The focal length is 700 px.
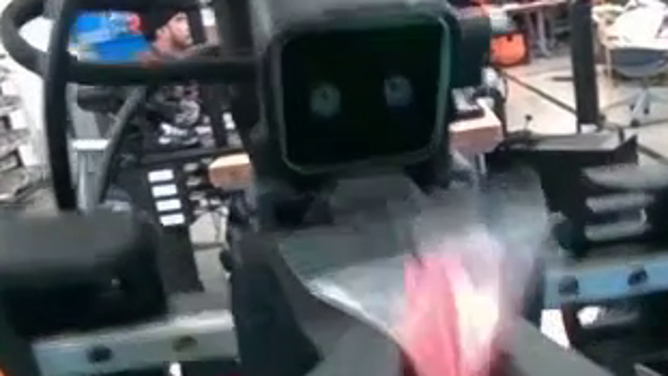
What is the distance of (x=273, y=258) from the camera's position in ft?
0.522

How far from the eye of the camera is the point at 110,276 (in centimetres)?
16.2

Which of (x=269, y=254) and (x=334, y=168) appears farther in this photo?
(x=334, y=168)

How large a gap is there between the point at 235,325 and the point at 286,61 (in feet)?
0.215

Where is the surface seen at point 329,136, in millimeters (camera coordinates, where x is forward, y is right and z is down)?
(179, -1, -13)

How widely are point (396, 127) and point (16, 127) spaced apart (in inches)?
211.82

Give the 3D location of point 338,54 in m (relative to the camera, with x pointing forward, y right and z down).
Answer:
(0.168, 0.001, -0.031)

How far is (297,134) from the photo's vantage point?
0.577 ft

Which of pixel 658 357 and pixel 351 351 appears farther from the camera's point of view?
pixel 658 357

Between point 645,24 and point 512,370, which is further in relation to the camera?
point 645,24

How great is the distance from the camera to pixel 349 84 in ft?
0.565

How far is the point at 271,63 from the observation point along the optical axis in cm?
16.5

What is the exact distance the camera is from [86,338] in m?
0.167

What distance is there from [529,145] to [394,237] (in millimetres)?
2601

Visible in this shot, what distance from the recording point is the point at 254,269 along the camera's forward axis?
0.163m

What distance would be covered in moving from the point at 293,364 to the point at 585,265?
81 millimetres

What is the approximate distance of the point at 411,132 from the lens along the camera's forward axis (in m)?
0.183
